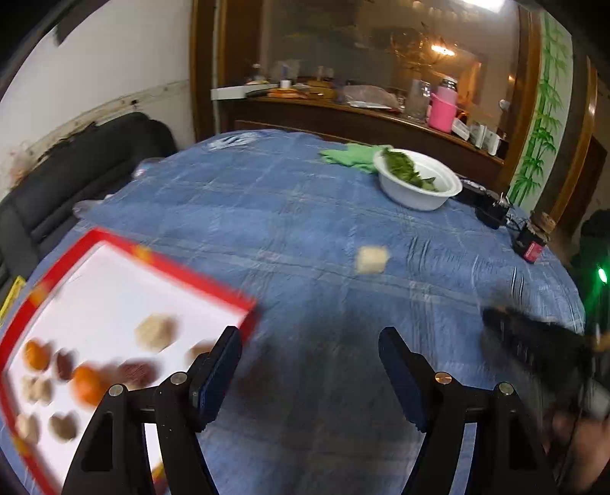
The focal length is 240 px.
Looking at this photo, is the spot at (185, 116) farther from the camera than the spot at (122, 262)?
Yes.
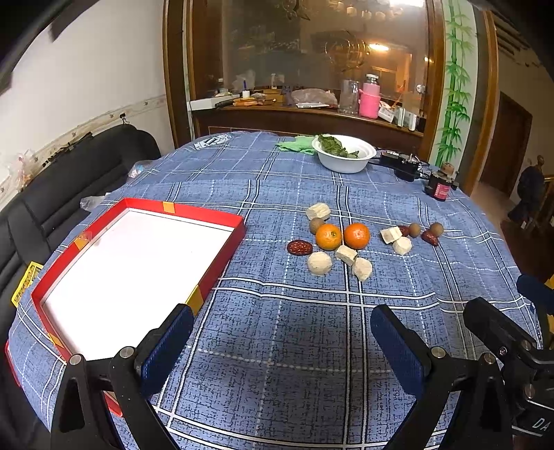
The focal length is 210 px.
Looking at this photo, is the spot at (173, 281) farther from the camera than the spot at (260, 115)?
No.
